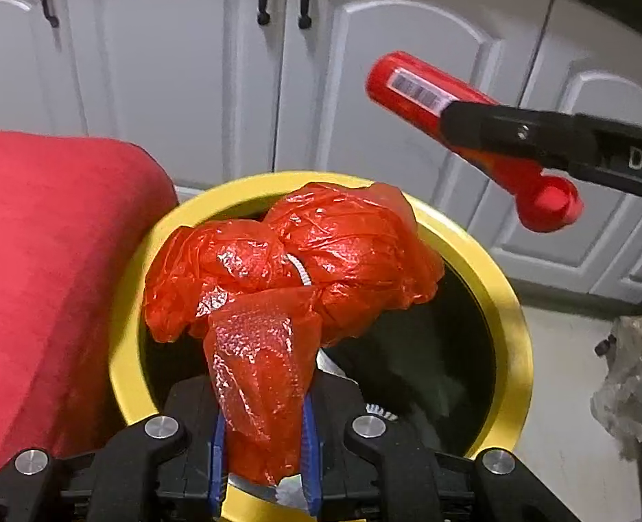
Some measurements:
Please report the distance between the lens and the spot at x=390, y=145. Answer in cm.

70.3

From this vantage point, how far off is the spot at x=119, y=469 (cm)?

6.1

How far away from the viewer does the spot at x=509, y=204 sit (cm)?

75.6

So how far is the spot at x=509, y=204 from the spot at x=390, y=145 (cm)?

26.7

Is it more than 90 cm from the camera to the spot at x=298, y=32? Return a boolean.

False

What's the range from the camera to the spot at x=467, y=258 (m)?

0.310

